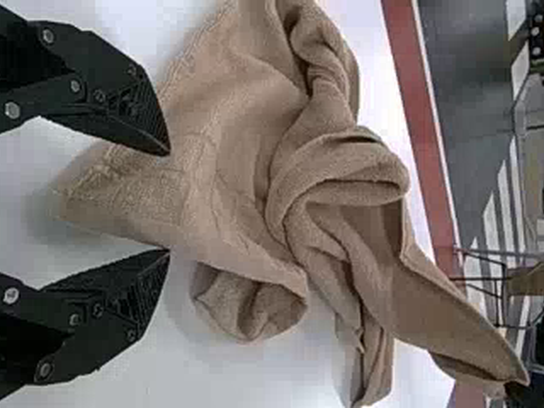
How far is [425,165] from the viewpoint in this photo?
2.732 metres

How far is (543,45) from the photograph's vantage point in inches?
263.76

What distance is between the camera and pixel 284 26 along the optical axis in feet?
0.997

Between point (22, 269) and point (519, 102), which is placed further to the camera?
point (519, 102)

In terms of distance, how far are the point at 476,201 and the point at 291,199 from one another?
419.1 cm

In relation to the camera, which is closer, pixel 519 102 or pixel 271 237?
pixel 271 237

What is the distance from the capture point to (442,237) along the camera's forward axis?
3023 millimetres

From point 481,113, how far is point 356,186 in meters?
4.523

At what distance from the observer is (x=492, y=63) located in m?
4.388

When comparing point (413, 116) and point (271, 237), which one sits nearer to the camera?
point (271, 237)

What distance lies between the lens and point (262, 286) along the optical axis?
30.4 cm

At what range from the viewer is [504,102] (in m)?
4.948

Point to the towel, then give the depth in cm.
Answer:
(228, 160), 26.4 cm

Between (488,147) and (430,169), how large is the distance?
6.580ft

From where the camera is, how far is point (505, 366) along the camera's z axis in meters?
0.302

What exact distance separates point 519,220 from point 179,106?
6771 mm

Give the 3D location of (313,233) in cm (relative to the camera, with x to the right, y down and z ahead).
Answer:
(3.4, 2.4, 29.8)

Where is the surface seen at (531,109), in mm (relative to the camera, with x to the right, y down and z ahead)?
(4544, -1657, 6073)
